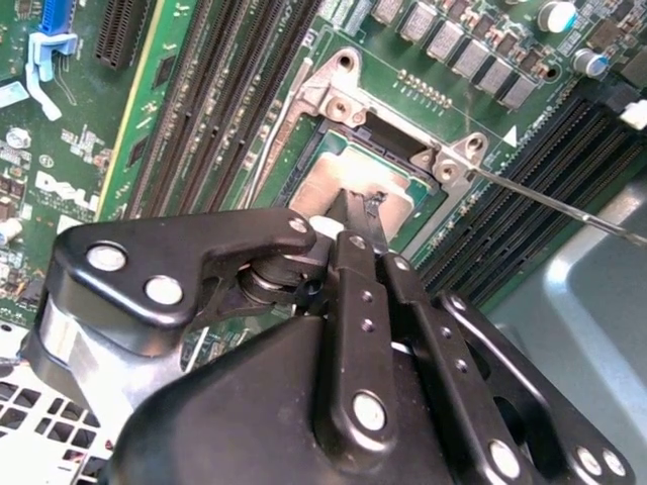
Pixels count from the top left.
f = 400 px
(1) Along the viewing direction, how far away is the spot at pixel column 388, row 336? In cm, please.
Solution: Estimated at 8.1 centimeters.
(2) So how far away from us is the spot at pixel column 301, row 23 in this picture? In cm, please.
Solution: It's roughly 12.5 centimeters from the lens.
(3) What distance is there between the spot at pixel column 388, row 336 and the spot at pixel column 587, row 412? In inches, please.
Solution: Roughly 4.0 inches in a straight line.
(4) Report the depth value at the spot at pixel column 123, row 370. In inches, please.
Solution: 2.4 inches from the camera.
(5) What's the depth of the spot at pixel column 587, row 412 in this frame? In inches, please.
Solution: It's about 5.3 inches away.
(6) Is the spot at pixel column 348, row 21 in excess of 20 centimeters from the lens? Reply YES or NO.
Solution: NO
